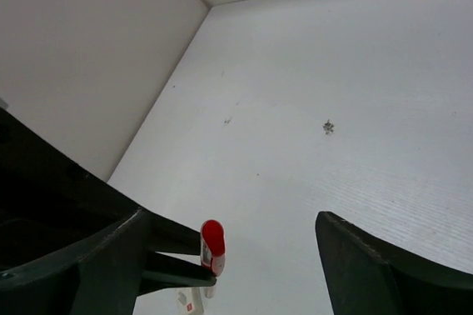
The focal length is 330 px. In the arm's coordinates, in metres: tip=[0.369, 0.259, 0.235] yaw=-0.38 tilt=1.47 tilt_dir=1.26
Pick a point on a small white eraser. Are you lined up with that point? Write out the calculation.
Small white eraser: pixel (187, 296)
Where the gripper would land if lowered straight down: (383, 306)
Error right in the image ~ -0.242 m
Error up in the image ~ 0.042 m
Image right, in the arm's axes = (cos(yaw), sin(yaw)) = (cos(-0.38), sin(-0.38)) = (0.929, -0.371)
Image up, in the arm's axes = (-sin(yaw), cos(yaw)) = (0.371, 0.929)
Move = error right * image right + error up * image up = -0.242 * (0.929, -0.371) + 0.042 * (0.371, 0.929) = (-0.209, 0.129) m
New position = tip + move = (0.369, 0.259) + (-0.209, 0.129) = (0.160, 0.388) m
Length of the move = sqrt((-0.209)**2 + 0.129**2) = 0.246 m
Lined up (within 0.02 m)? 0.246 >= 0.02, so no
